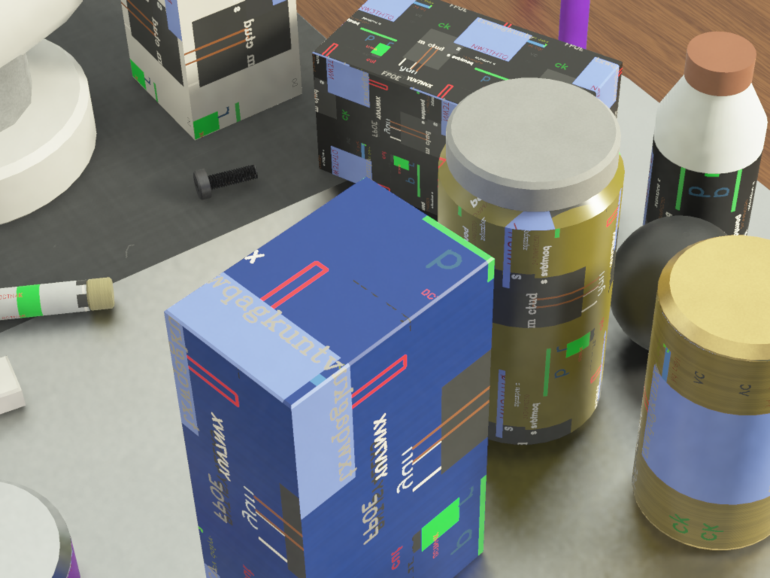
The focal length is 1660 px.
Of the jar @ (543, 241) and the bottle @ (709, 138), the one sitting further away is the bottle.
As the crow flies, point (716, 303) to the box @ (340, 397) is 16 cm.
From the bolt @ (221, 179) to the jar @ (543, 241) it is 26 cm.
